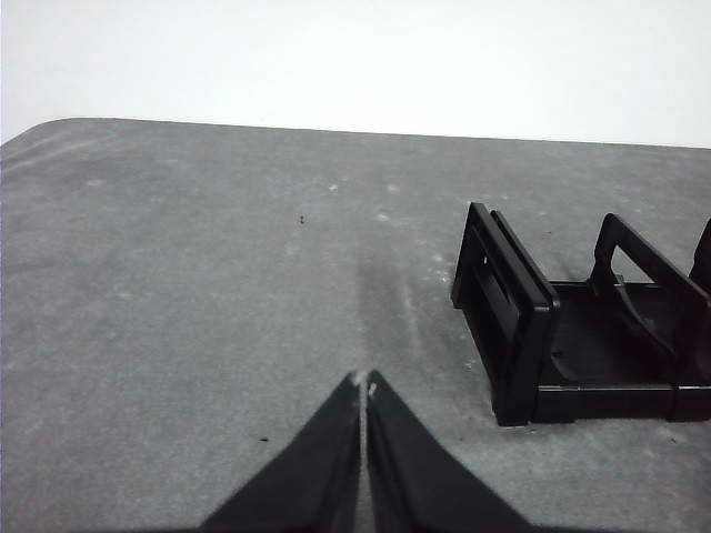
<question>Depth reading at the spot at (682,420)? A rough figure will do.</question>
<answer>29 cm</answer>
<question>Depth reading at the spot at (440,146)? A rough figure will do.</question>
<answer>69 cm</answer>
<question>Depth reading at the spot at (267,450)? A rough figure will do.</question>
<answer>25 cm</answer>
<question>Depth reading at the spot at (238,250)? A rough figure will do.</question>
<answer>42 cm</answer>
<question>Depth reading at the spot at (20,295)? A rough figure will do.</question>
<answer>35 cm</answer>
